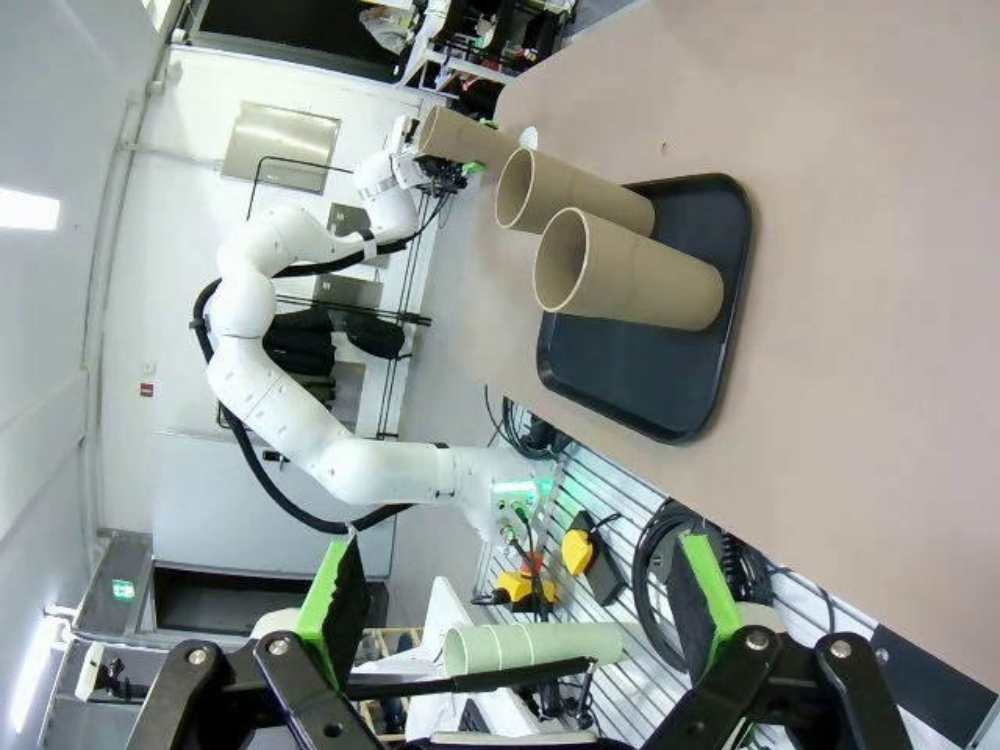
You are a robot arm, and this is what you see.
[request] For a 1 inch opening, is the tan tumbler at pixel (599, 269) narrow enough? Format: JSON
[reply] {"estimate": false}
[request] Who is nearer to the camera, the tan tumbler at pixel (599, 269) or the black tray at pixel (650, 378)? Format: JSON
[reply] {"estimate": "tan tumbler"}
